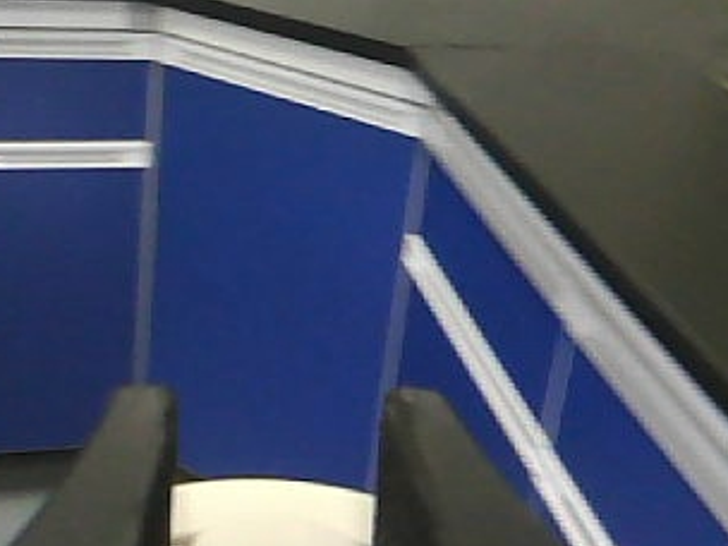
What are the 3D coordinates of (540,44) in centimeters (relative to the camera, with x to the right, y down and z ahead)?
(18.3, -24.0, 123.5)

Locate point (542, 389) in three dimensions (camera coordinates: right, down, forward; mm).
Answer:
(144, 93, 984)

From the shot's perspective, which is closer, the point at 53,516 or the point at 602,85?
the point at 53,516

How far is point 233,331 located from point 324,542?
1.404 m

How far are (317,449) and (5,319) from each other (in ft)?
1.435

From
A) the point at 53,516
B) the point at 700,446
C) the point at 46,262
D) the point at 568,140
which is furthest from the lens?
the point at 46,262

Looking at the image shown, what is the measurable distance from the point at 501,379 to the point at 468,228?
0.511ft

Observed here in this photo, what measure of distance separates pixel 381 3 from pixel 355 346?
1.311 ft

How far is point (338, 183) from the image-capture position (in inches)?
52.21

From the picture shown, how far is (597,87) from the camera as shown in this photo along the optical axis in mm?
1117

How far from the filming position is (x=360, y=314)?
1.372 meters

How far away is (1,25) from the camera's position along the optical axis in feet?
4.358

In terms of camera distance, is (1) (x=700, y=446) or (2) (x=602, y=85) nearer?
(1) (x=700, y=446)

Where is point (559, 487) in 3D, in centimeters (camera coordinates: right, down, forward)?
(15.1, 16.6, 95.4)

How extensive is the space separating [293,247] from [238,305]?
0.424 ft

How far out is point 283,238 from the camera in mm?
1395

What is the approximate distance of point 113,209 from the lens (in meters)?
1.474

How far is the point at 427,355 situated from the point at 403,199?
0.169 meters

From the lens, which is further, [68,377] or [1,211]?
[68,377]

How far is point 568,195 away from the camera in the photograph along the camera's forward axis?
0.876 m

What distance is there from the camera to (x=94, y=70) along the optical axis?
4.541 ft

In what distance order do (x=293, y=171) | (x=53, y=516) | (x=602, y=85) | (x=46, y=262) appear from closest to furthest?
(x=53, y=516)
(x=602, y=85)
(x=293, y=171)
(x=46, y=262)

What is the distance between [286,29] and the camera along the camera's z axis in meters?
1.276
